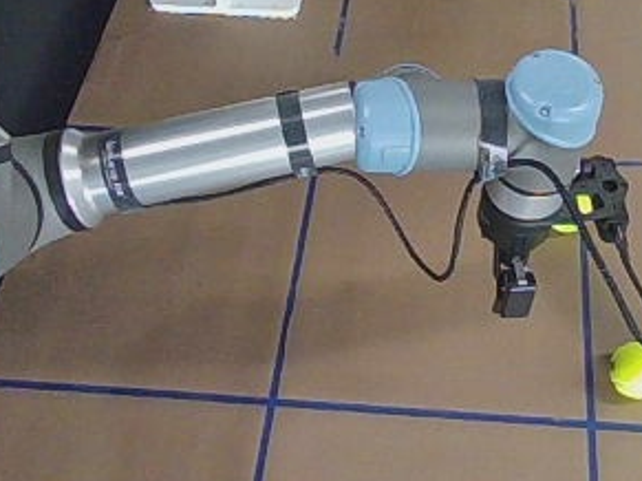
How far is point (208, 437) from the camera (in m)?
0.998
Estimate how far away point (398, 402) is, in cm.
102.1
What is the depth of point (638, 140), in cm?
126.2
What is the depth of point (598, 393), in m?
1.030
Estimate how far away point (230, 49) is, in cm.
136.4
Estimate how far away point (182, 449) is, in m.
0.987
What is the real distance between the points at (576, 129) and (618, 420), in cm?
52.6
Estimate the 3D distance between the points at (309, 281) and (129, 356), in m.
0.250
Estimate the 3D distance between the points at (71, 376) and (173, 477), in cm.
19.6
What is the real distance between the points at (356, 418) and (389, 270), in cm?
20.9
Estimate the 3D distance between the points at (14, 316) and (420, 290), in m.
0.543
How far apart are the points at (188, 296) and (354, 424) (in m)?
0.291
